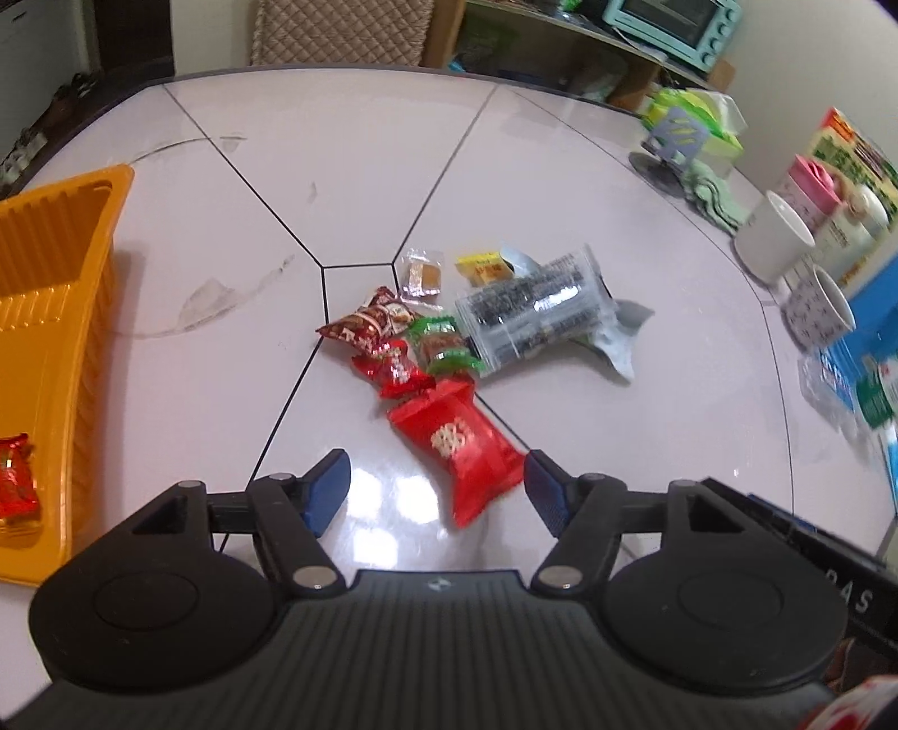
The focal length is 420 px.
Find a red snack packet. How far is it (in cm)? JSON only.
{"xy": [444, 421], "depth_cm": 19.0}
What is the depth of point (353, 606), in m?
0.05
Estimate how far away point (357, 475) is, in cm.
19.0
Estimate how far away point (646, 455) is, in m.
0.23
